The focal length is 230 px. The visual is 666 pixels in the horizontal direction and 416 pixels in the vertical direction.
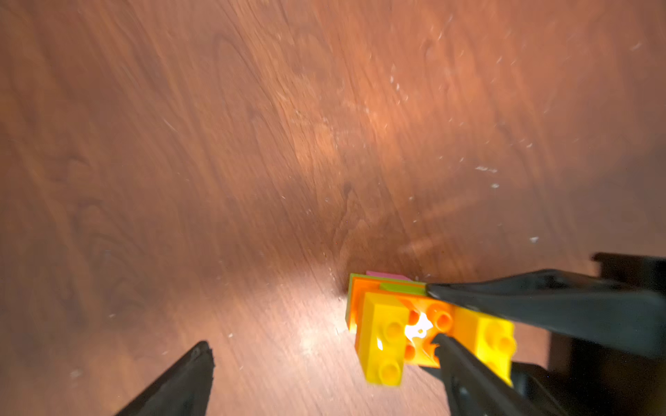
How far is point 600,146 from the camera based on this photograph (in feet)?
0.676

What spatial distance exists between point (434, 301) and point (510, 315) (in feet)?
0.109

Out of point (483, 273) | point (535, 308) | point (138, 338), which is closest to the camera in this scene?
point (535, 308)

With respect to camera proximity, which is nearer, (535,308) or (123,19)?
(535,308)

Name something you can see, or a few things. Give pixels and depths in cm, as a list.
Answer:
- yellow block (386, 324): 11.1 cm

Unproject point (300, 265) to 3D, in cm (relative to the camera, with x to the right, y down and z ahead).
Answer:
(-2.1, 3.7, 18.3)

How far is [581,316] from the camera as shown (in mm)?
95

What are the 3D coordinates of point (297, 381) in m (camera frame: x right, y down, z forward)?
(-0.024, 0.122, 0.182)

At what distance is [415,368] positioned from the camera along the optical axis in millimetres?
190

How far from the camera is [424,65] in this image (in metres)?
0.193

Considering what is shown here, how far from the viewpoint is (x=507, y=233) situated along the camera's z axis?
7.80 inches

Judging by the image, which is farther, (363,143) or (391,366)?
(363,143)

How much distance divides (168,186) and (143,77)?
0.259 feet

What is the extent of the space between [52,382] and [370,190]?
26.9 cm

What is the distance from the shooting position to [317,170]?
18.5 centimetres

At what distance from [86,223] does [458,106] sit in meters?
0.301

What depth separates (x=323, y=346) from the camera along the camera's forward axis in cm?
18.4

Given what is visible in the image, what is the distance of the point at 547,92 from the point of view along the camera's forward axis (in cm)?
20.3
